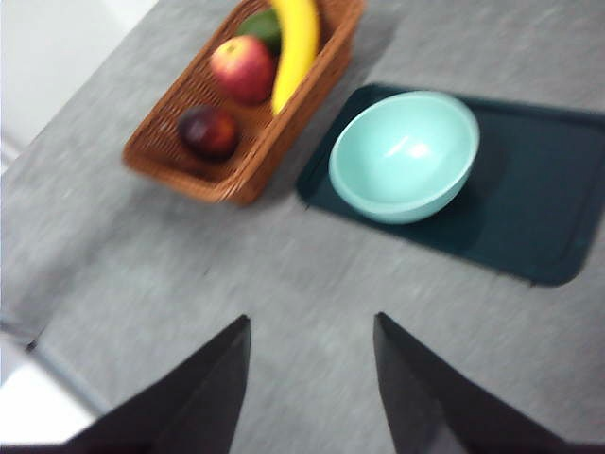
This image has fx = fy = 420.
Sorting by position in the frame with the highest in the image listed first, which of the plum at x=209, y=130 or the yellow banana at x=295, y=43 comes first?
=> the yellow banana
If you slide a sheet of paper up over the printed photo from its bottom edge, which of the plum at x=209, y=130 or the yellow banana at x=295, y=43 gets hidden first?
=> the plum
